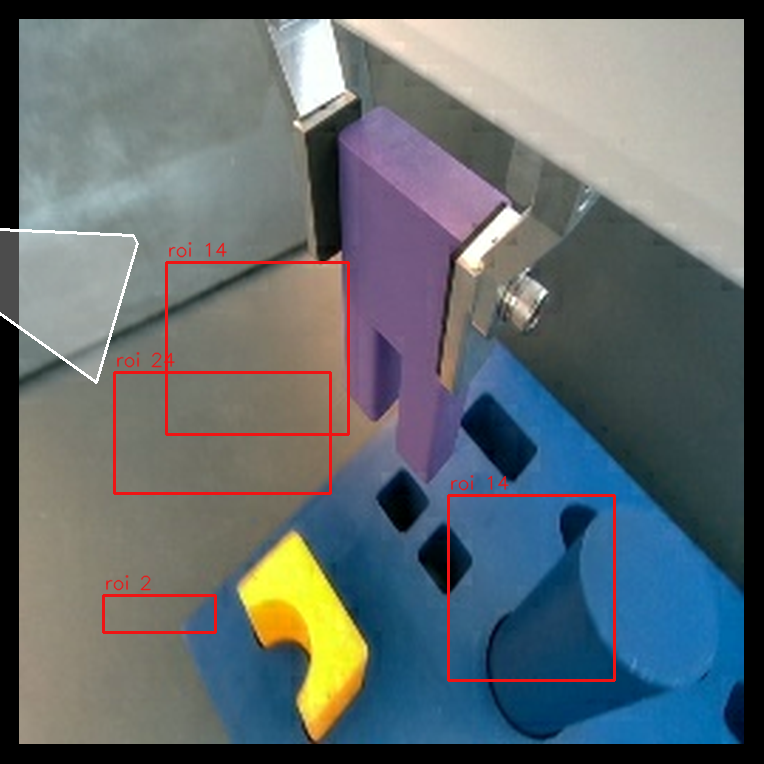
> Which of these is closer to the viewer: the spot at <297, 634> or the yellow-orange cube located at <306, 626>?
It's the yellow-orange cube located at <306, 626>.
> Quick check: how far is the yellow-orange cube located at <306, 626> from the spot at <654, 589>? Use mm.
~120 mm
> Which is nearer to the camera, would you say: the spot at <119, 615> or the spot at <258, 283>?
The spot at <119, 615>, by the look of it.
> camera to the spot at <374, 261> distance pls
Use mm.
Maybe 145 mm.
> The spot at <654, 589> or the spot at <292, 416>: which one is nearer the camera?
Closer: the spot at <654, 589>
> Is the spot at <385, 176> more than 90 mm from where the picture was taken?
yes
